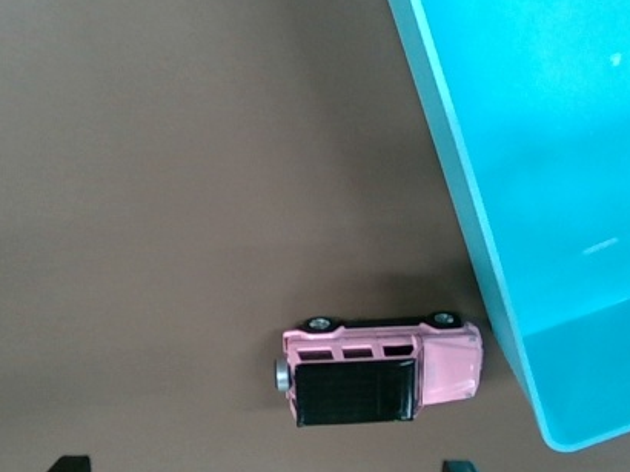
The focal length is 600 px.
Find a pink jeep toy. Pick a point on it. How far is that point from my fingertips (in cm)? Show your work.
Where the fingertips would meet: pixel (271, 471), depth ~ 16.4 cm
Pink jeep toy: pixel (343, 371), depth ~ 34.6 cm
Ahead = object depth - fingertip depth = 34.6 - 16.4 = 18.2 cm
Right of the fingertips ~ 3.0 cm
Down from the fingertips ~ 0.8 cm
Straight-line distance = sqrt(ahead**2 + right**2 + down**2) = sqrt(18.2**2 + 3.0**2 + 0.8**2) = 18.5 cm
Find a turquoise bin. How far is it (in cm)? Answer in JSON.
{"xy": [600, 33], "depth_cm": 33.3}
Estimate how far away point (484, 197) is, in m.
0.36
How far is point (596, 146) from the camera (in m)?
0.35
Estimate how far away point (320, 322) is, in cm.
38.0
